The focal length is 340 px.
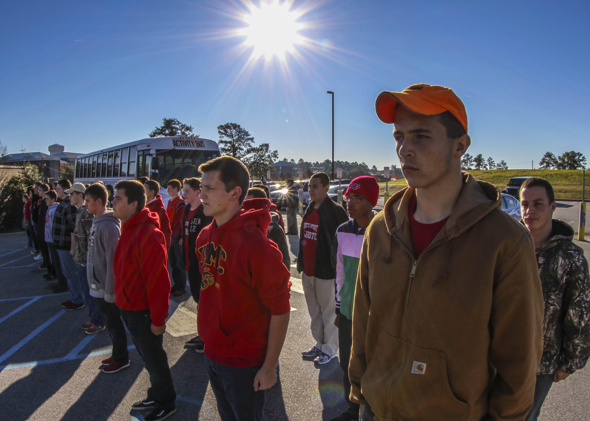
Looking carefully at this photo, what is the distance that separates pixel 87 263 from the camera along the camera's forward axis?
3.87 metres

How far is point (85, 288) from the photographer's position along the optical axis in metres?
5.25

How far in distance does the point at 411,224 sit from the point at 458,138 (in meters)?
0.42

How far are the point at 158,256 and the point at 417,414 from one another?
2360mm

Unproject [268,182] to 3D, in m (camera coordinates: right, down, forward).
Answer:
(-2.48, -2.65, 32.16)

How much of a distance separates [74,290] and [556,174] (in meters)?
57.9

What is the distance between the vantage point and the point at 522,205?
2535 mm

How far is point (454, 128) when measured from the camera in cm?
140

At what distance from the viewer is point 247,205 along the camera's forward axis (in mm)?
2355

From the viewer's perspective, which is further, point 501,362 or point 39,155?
point 39,155

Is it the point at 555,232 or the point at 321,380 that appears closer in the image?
the point at 555,232

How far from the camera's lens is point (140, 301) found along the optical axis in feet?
9.69

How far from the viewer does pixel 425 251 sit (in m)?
1.33

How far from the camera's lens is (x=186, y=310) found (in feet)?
18.6

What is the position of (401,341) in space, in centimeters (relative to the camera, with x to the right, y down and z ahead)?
(44, 55, 140)

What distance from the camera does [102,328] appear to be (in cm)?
495

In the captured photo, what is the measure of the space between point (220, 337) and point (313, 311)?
7.96 feet

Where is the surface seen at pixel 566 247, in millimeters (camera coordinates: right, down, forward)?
(1732, 235, 2129)

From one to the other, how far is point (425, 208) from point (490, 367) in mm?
690

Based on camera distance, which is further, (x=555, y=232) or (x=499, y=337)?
(x=555, y=232)

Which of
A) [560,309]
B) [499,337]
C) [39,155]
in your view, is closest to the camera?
[499,337]

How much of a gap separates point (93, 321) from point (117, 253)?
8.15 ft

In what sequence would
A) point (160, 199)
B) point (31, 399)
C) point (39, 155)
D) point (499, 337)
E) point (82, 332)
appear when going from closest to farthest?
point (499, 337)
point (31, 399)
point (82, 332)
point (160, 199)
point (39, 155)
